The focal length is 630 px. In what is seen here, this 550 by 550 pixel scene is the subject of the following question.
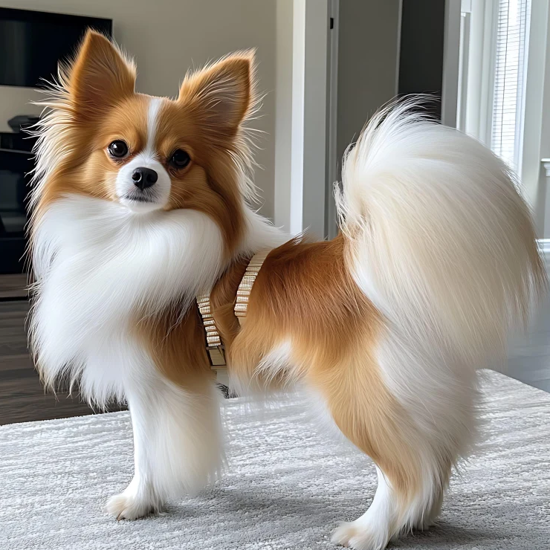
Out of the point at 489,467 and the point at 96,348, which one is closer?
the point at 96,348

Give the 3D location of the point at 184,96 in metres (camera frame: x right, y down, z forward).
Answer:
(-0.17, -0.33, 1.17)

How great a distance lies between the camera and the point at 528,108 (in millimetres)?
5973

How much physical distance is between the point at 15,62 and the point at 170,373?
12.2ft

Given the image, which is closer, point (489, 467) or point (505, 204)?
point (505, 204)

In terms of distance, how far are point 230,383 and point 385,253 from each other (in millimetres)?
432

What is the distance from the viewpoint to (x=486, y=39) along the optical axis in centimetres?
611

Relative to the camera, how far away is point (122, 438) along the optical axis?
5.48 ft

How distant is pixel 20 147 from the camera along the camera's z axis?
4158mm

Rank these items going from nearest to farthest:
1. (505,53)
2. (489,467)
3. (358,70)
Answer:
(489,467) → (358,70) → (505,53)

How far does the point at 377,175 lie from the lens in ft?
3.46

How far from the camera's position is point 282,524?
1.23m

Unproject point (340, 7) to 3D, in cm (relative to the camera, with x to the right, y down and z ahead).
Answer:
(40, -164, 386)

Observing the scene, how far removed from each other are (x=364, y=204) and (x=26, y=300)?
9.96 ft

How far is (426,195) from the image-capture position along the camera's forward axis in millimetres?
996

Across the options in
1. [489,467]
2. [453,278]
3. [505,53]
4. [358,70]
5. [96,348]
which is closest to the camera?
[453,278]

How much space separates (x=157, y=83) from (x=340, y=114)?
1.41 metres

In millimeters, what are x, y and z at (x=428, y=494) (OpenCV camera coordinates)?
(256, 366, 1042)

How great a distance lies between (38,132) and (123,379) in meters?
0.50

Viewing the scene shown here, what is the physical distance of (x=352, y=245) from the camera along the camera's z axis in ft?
3.50

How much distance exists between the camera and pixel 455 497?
4.44 feet

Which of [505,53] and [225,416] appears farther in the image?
[505,53]

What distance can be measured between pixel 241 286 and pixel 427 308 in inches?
13.4
